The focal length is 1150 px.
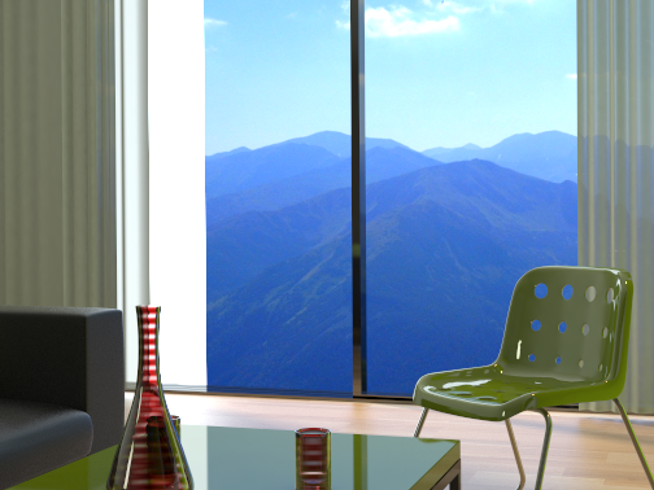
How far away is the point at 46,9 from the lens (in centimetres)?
597

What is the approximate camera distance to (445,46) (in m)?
11.7

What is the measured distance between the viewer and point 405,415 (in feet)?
17.3

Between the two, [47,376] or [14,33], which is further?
[14,33]

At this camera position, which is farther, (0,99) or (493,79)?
(493,79)

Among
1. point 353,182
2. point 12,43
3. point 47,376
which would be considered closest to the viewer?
point 47,376

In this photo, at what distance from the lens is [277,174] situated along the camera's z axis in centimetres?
1181

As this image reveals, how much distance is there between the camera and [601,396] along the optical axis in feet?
10.3

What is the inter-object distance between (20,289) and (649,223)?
3229mm

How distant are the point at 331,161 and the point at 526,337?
8.42 m

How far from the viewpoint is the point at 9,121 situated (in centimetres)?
605

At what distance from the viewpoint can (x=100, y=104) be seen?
19.4ft

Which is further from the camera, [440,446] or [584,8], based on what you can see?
[584,8]

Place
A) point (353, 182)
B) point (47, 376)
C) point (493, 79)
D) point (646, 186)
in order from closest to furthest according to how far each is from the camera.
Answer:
point (47, 376) → point (646, 186) → point (353, 182) → point (493, 79)

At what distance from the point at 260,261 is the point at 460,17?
3206 mm

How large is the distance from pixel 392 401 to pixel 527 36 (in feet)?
22.2

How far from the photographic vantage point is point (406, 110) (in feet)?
38.6

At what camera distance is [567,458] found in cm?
433

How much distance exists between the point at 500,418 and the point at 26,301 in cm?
365

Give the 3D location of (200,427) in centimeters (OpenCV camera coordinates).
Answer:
(-34, 49, 310)

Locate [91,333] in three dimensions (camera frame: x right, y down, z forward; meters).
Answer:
(-0.72, 0.27, 3.50)

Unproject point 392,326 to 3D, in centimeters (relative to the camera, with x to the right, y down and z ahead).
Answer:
(67, 83, 1184)

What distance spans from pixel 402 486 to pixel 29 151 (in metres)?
4.13
